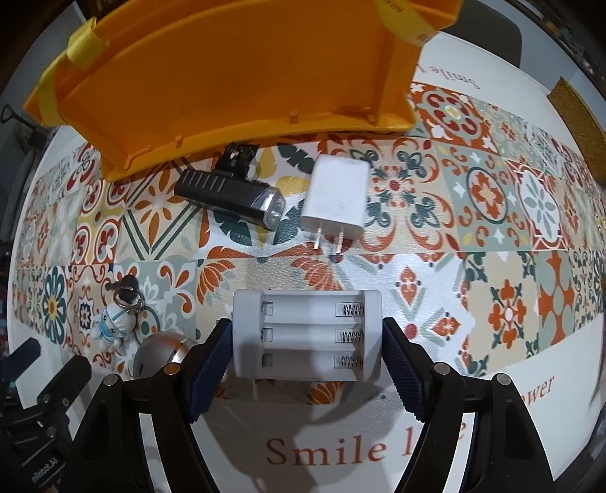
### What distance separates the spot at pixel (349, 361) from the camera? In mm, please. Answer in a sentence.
The spot at pixel (349, 361) is at a depth of 108 millimetres.

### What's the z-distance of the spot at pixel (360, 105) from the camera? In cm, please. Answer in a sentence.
From where the picture was taken, the spot at pixel (360, 105) is about 14.5 centimetres away.

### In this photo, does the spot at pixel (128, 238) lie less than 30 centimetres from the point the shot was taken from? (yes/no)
yes

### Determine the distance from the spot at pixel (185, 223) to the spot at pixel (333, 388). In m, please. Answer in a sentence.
The segment joining the spot at pixel (185, 223) and the spot at pixel (333, 388) has a length of 0.151 metres.

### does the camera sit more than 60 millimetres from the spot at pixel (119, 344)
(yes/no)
yes

